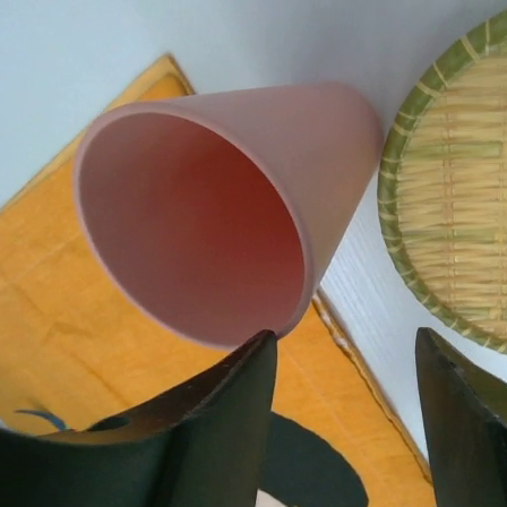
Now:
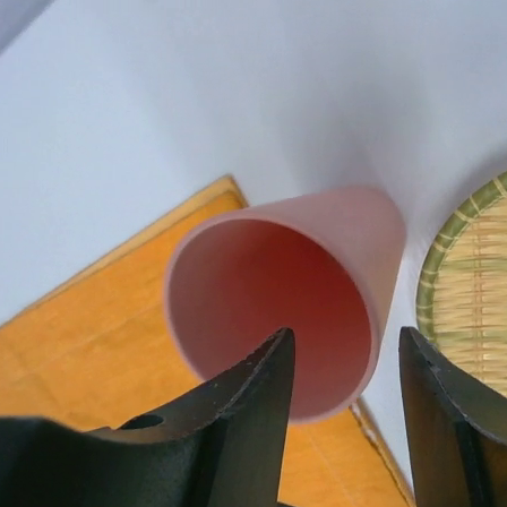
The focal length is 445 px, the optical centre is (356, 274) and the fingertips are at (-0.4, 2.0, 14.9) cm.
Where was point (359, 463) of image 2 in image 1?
[333, 371]
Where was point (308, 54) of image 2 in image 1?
out of view
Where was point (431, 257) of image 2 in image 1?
[392, 142]
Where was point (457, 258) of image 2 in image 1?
[423, 143]
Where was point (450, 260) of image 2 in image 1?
[415, 146]
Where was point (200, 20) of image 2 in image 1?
out of view
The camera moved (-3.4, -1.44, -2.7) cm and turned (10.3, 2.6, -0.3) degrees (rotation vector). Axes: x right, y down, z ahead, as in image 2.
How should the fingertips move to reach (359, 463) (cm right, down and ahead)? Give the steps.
Match in image 1: (333, 371)
Lens distortion: small
Without the rotation = (333, 371) rotated by (-10.3, -2.6, 0.3) degrees = (310, 460)
Shift in x = 310 - 359 = -49 px
Pixels from centre = 310 - 356 = -46 px
Depth = (focal length * move right - pixels from centre * move ahead) / shift = (445 * (-3.4) - (-46) * (-2.7)) / (-49) = (-1513 - 124.2) / (-49) = -1637.2 / (-49) = 33.4 cm
Right of the camera ≈ 0.2 cm
Down from the camera ≈ 14.3 cm
Offset = (right, down, depth) - fingertips = (0.2, 14.3, 33.4) - (-0.4, 2.0, 14.9) = (0.6, 12.3, 18.5) cm
Is that point where the fingertips would close? no
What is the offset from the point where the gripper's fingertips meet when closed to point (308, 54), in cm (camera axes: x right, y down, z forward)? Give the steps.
Match in image 1: out of view, so can't triangulate
Depth by eye ≈ 24.6 cm
Right of the camera = (x - centre x) * depth / focal length = (308 - 356) * 24.6 / 445 = -2.7 cm
Down from the camera = (y - centre y) * depth / focal length = (54 - 274) * 24.6 / 445 = -12.2 cm
Offset = (right, down, depth) - fingertips = (-2.7, -12.2, 24.6) - (-0.4, 2.0, 14.9) = (-2.3, -14.2, 9.7) cm
Is that point where the fingertips would close? no
